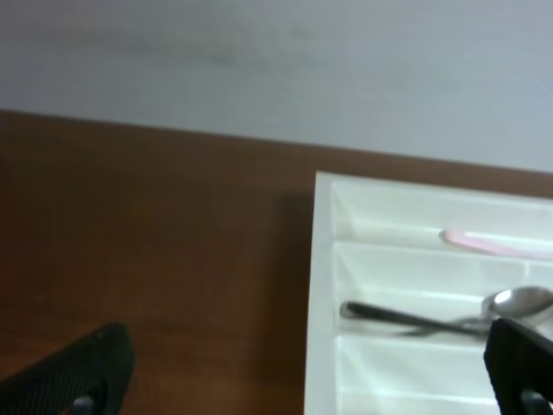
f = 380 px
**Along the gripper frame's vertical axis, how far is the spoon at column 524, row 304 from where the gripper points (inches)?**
down by 6.4

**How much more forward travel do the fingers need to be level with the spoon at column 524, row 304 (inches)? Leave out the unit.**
8.1

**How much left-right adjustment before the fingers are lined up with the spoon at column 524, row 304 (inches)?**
right by 7.9

